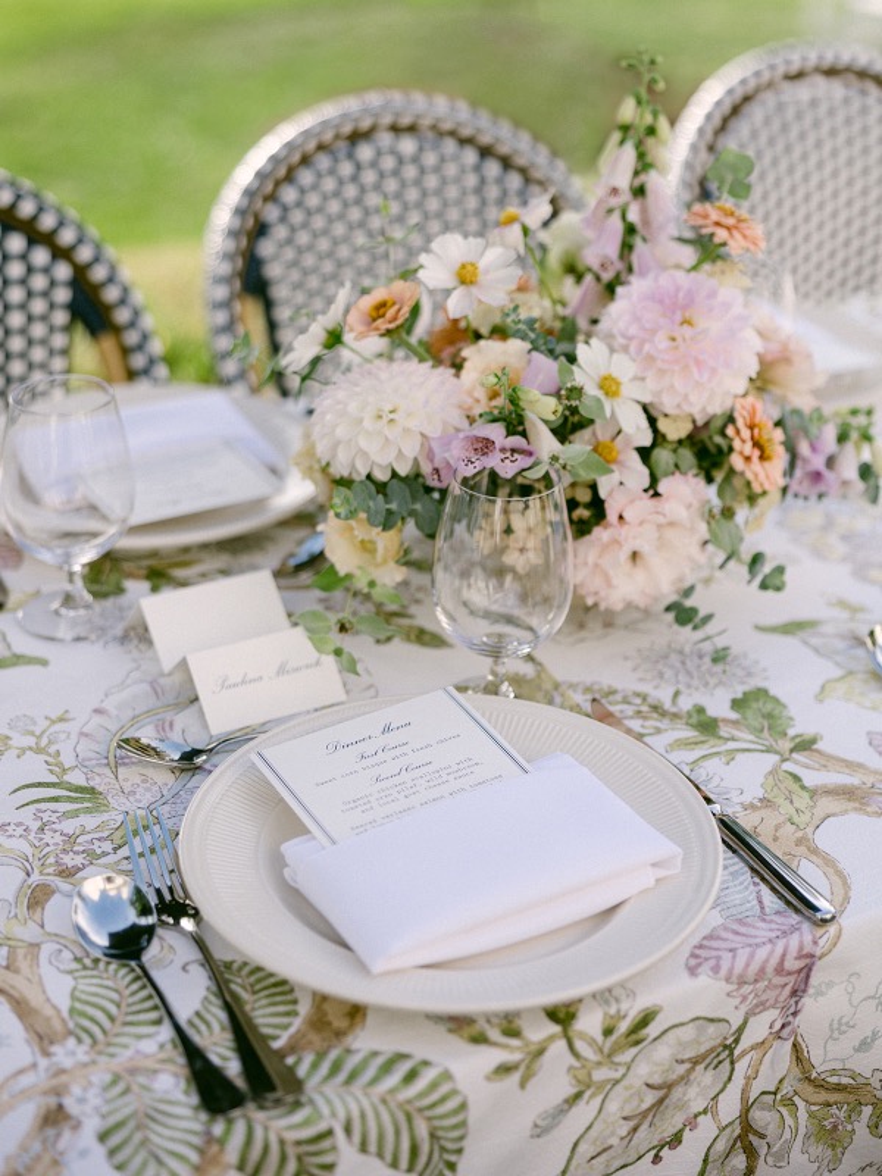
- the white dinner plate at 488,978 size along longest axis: 27.0cm
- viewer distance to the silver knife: 112.4cm
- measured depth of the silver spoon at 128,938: 103.6cm
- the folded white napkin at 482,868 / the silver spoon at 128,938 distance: 18.4cm
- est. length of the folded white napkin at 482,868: 18.1cm
